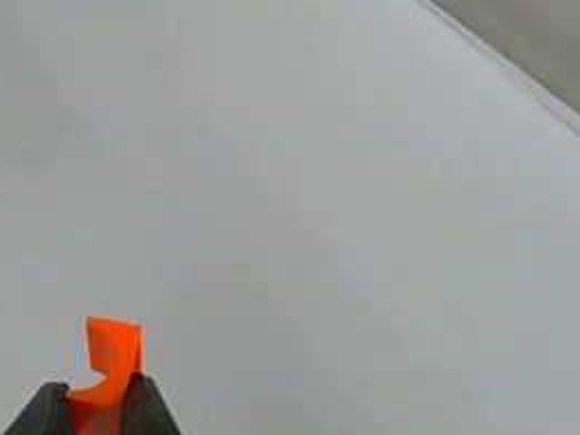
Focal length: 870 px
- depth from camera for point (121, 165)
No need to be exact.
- 18 inches
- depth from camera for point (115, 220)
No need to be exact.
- 17 inches
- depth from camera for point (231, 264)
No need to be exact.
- 17 inches
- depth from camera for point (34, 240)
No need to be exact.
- 16 inches
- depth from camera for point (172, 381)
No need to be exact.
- 15 inches
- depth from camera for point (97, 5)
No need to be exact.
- 21 inches
